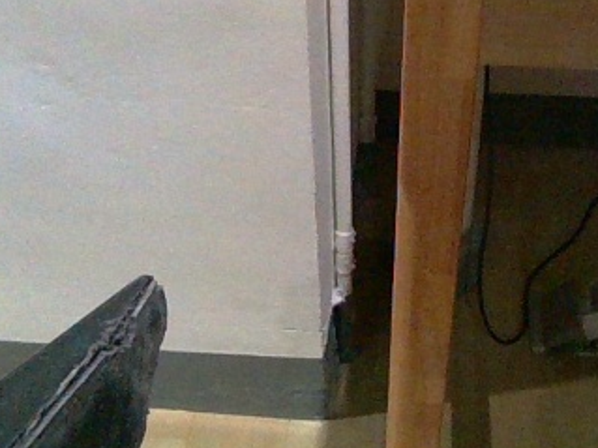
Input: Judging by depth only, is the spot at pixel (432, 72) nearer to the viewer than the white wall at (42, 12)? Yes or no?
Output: yes
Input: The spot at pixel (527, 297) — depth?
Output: Somewhere near 1149mm.
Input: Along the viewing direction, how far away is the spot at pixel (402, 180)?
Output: Around 413mm.
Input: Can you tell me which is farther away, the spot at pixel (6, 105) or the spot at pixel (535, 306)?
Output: The spot at pixel (535, 306), by depth.
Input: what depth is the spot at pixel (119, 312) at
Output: The spot at pixel (119, 312) sits about 93mm away.
